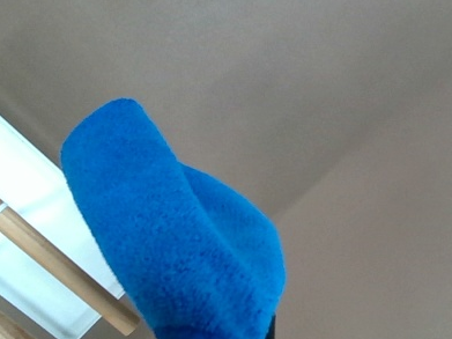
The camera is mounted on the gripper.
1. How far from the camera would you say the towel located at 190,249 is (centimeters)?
12.5cm
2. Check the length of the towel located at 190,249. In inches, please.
3.4in
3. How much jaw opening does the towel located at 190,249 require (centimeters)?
4.4cm
